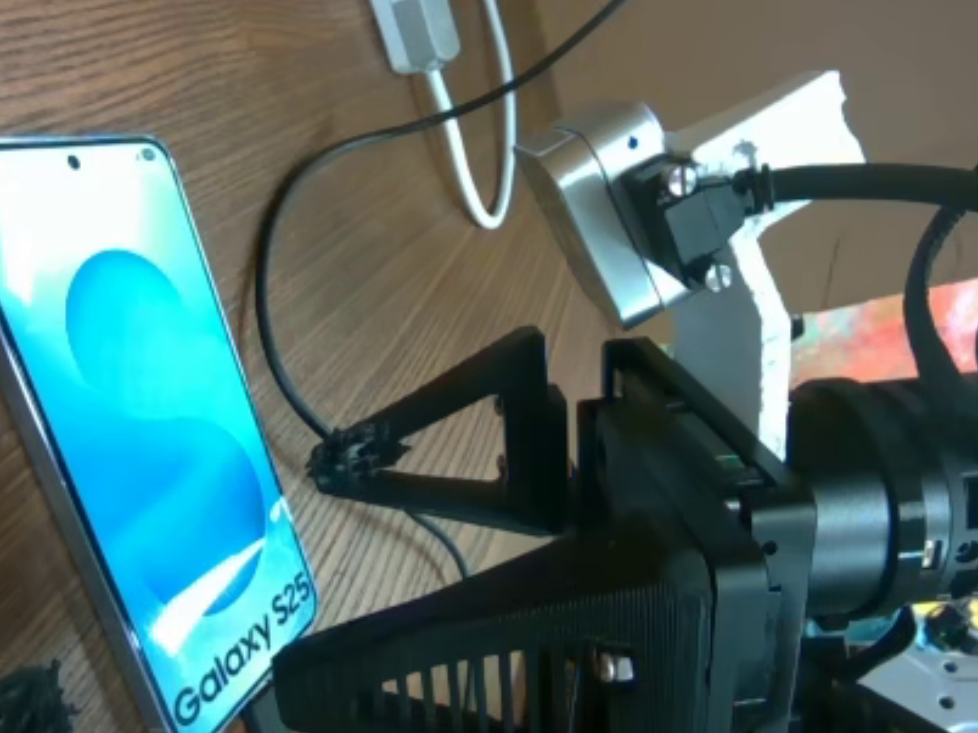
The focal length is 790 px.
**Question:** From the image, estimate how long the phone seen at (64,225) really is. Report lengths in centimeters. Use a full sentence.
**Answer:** The maximum extent of the phone seen at (64,225) is roughly 14.4 cm.

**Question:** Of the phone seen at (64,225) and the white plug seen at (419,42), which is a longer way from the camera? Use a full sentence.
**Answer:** Of the phone seen at (64,225) and the white plug seen at (419,42), the more distant from the viewpoint is the white plug.

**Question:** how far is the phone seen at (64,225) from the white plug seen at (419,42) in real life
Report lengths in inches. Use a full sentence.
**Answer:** The real-world distance between the white plug seen at (419,42) and the phone seen at (64,225) is approximately 10.1 in.

